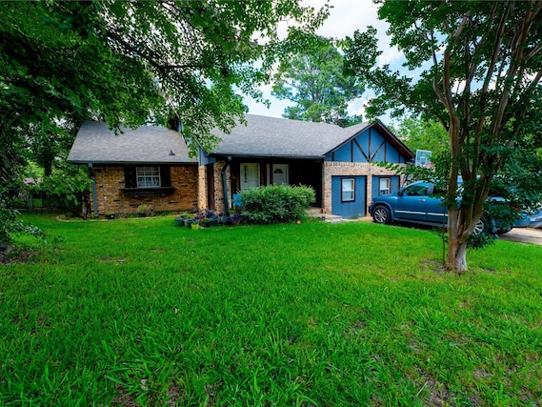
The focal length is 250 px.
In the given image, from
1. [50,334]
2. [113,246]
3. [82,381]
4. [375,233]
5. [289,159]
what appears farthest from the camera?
[289,159]

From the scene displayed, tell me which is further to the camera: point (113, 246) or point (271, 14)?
point (113, 246)

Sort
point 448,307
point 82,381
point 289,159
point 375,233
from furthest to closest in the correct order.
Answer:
1. point 289,159
2. point 375,233
3. point 448,307
4. point 82,381

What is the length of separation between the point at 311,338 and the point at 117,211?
11090mm

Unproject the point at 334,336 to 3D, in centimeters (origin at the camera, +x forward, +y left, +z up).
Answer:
(218, -56, -117)

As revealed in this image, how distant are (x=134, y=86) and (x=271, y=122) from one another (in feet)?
33.3

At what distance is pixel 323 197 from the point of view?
1124 centimetres

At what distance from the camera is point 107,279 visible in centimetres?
336

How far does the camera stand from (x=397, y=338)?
2203 millimetres

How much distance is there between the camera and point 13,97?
270 centimetres

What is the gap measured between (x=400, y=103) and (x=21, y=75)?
202 inches

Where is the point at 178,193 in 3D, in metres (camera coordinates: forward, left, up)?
(11.89, 4.50, 0.51)

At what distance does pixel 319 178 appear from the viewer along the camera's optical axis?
11.7m

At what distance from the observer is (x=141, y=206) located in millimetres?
10819

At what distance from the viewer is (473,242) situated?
3816mm

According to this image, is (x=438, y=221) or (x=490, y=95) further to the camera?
(x=438, y=221)

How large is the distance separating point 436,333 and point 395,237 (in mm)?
4257

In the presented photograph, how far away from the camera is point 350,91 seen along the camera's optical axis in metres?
26.2

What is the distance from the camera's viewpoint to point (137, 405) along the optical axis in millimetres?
1521

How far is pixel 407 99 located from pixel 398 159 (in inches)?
421

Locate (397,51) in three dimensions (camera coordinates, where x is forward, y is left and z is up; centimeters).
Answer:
(399, -202, 241)

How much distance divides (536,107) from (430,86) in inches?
49.0

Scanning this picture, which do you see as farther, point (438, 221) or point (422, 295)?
point (438, 221)
